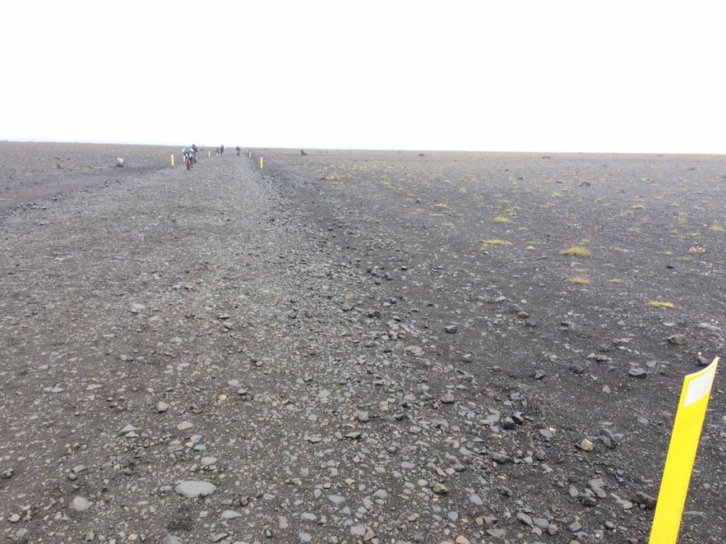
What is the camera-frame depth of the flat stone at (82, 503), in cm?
378.1
